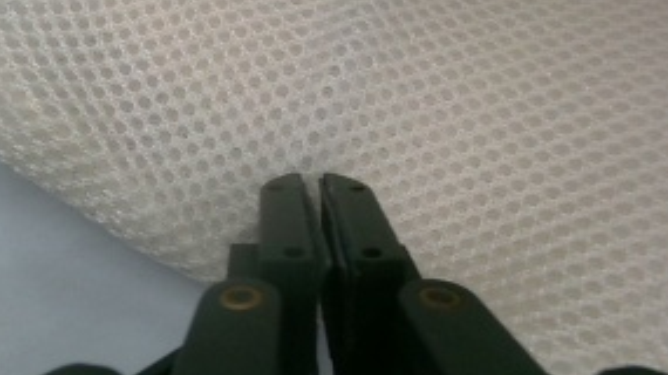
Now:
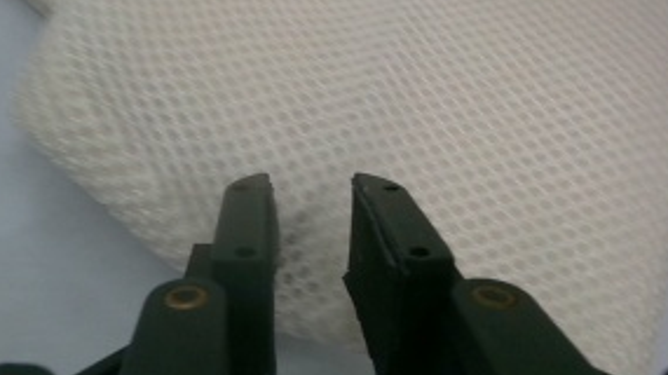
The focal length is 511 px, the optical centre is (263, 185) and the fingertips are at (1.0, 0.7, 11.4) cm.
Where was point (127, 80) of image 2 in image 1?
[80, 68]
